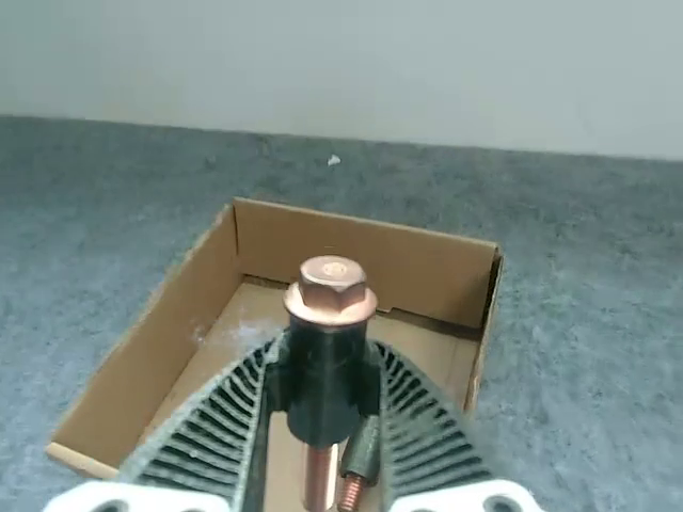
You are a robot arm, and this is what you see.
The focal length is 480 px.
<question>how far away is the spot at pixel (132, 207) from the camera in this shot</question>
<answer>approximately 37.1 cm</answer>
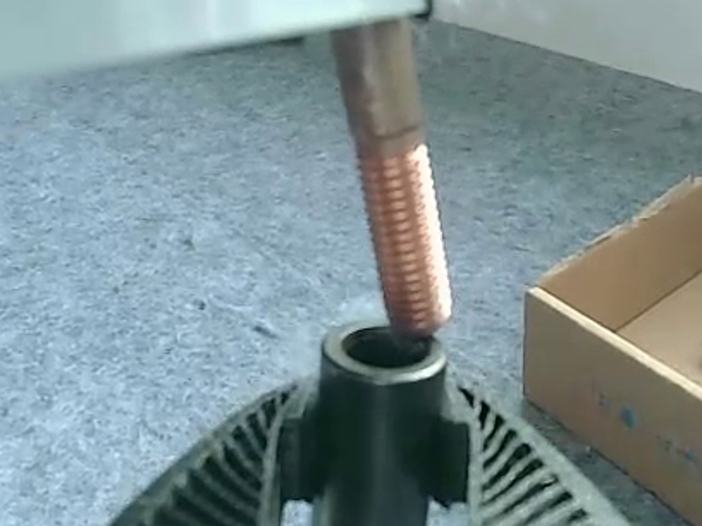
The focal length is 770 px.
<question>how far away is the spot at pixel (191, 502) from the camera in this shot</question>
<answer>approximately 9.3 cm</answer>
